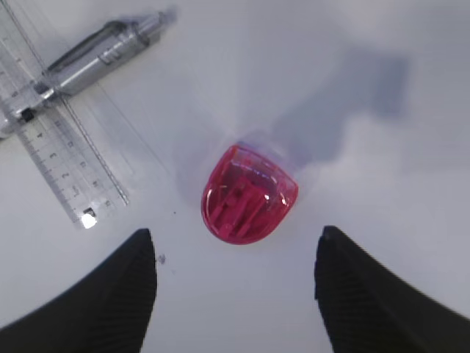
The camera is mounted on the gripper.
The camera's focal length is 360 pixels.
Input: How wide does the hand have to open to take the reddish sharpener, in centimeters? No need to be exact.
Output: 4 centimeters
